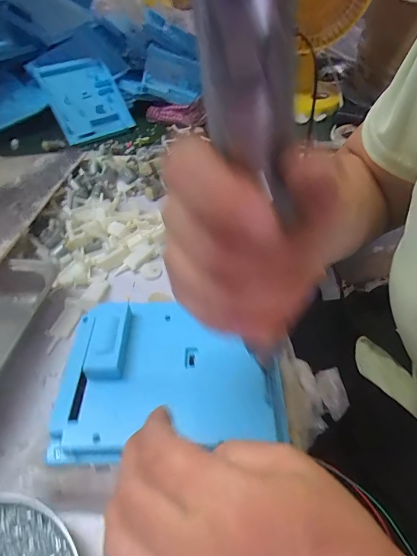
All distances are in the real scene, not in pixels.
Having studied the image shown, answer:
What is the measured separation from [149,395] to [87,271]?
21.3 cm

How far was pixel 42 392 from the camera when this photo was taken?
1.046 feet

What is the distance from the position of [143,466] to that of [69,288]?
28.9 centimetres

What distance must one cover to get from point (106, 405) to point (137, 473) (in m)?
0.092

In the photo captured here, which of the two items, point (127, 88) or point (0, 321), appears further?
point (127, 88)

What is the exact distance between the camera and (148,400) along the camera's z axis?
253 millimetres

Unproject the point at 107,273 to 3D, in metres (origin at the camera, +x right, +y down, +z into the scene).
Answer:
(-0.119, -0.005, 0.429)

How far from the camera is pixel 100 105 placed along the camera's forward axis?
27.53 inches

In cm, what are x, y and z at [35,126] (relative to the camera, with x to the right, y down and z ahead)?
(-32.9, -28.8, 69.3)

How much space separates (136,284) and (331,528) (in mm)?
318

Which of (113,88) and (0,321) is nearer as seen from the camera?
(0,321)

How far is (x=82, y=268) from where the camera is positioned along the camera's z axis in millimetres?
419

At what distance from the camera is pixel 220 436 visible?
232 millimetres

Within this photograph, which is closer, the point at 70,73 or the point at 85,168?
the point at 85,168

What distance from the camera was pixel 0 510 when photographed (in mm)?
240

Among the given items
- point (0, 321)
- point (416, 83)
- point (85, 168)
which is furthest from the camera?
point (85, 168)

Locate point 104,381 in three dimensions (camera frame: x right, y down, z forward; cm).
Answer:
(-7.4, 7.4, 25.8)

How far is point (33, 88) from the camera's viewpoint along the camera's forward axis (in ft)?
2.309

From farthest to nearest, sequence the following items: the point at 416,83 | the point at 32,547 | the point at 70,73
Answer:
1. the point at 70,73
2. the point at 416,83
3. the point at 32,547

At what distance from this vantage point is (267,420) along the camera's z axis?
23.2 centimetres

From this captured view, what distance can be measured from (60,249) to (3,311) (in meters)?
0.091

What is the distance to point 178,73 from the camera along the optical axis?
80.2 cm

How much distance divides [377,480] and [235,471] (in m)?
0.230
